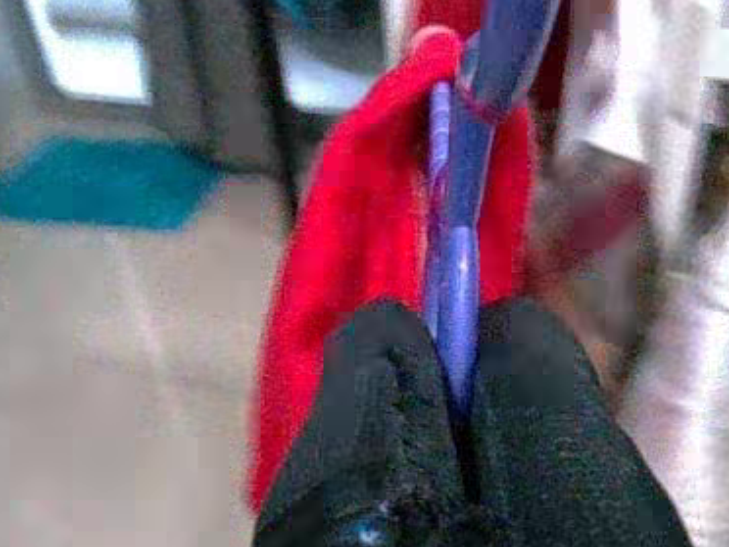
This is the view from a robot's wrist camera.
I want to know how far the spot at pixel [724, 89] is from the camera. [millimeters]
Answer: Approximately 946 millimeters.
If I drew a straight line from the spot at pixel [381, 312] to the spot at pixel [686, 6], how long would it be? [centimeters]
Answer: Roughly 93.6 centimeters in a straight line.
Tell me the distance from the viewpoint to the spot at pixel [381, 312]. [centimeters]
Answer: 8.3 centimeters or so.
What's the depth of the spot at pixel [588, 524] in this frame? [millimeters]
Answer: Maybe 60 millimeters.
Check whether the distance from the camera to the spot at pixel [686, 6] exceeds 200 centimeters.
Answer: No.
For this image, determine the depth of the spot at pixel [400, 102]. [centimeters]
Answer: Roughly 13.2 centimeters from the viewpoint.
